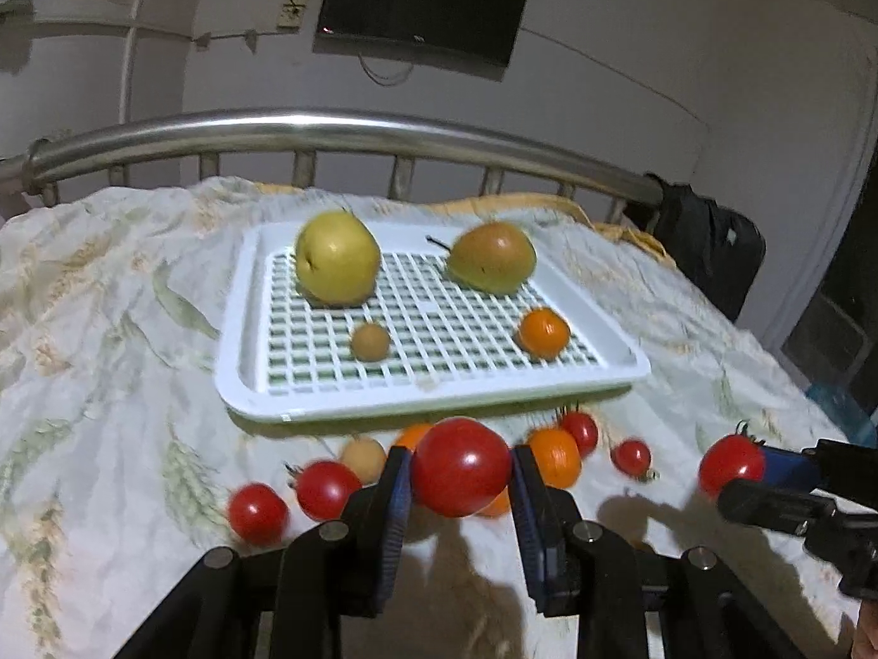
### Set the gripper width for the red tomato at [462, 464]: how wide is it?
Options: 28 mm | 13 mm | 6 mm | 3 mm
28 mm

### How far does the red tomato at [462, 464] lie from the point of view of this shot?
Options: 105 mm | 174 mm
105 mm

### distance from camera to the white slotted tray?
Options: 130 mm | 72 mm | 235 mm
235 mm

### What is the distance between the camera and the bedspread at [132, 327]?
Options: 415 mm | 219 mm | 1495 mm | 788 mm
219 mm

